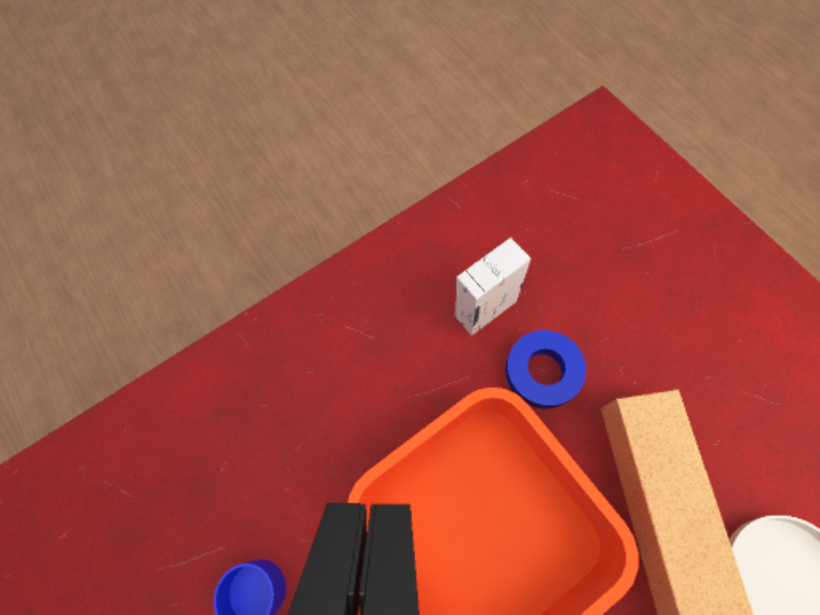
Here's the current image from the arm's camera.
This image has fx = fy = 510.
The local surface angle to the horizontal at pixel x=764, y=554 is 0°.
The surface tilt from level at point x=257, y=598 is 0°.
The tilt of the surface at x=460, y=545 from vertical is 90°.
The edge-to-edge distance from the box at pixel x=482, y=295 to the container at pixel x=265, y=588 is 9.9 in.
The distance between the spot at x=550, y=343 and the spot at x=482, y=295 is 3.8 in.
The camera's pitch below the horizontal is 69°.
